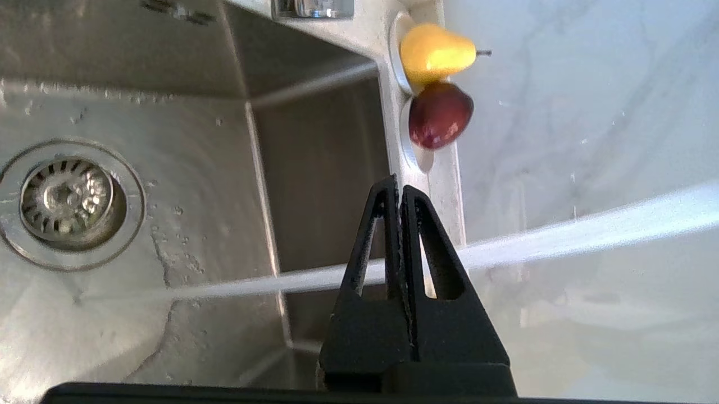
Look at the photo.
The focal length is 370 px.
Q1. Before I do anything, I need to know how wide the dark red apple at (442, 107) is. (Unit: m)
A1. 0.090 metres.

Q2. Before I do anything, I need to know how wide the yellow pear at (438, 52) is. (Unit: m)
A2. 0.087 metres.

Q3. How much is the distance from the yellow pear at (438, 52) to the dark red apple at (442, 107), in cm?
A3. 7.3 centimetres.

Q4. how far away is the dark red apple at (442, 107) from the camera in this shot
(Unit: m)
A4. 0.473 metres.

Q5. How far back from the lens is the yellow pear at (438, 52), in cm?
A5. 47.5 centimetres.

